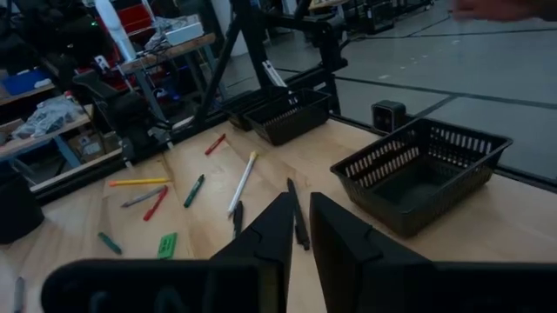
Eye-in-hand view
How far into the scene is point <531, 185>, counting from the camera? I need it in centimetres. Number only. 30.3
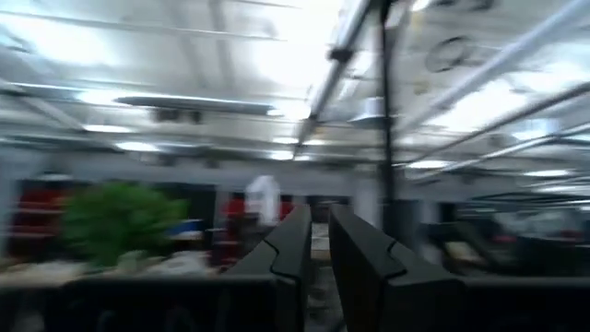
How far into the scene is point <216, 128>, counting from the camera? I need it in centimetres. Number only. 458.9
